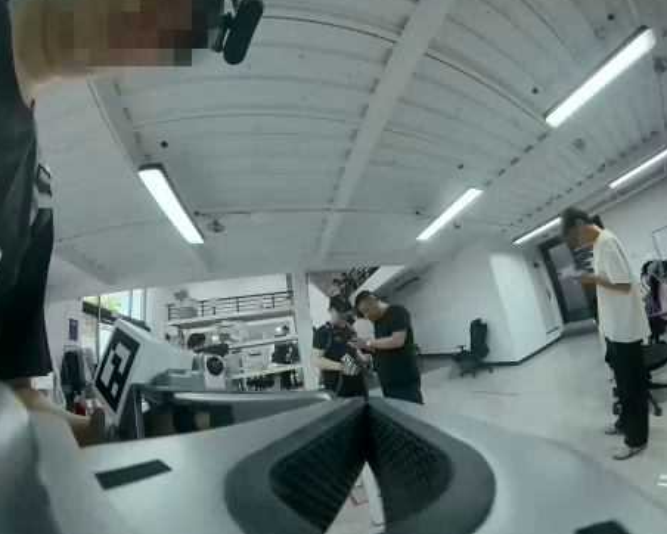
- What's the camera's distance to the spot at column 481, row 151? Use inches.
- 82.0 inches
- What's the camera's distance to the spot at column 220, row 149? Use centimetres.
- 184.9 centimetres
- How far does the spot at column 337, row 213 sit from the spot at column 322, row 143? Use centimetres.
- 92.6 centimetres
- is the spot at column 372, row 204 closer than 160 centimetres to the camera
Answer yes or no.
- No
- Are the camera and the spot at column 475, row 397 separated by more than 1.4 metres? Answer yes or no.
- Yes
